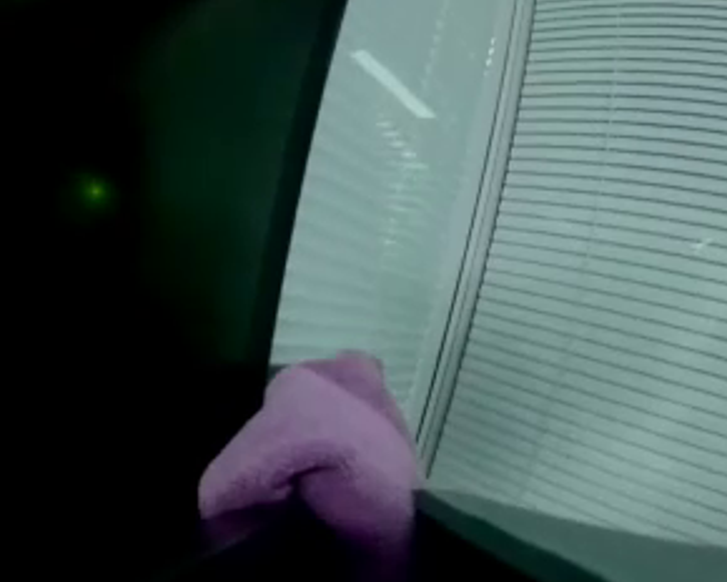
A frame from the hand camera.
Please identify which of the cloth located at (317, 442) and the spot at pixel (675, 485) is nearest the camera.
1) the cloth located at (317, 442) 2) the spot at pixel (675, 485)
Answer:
1
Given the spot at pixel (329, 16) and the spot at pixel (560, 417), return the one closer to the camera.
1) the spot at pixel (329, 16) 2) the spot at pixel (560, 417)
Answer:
1
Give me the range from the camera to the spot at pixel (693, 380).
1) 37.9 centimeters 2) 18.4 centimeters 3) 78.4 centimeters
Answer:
1
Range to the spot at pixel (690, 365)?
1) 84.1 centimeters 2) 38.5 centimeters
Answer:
2
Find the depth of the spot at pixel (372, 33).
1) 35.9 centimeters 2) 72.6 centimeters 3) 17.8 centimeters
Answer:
1
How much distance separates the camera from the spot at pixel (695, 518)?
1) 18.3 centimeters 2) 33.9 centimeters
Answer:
2
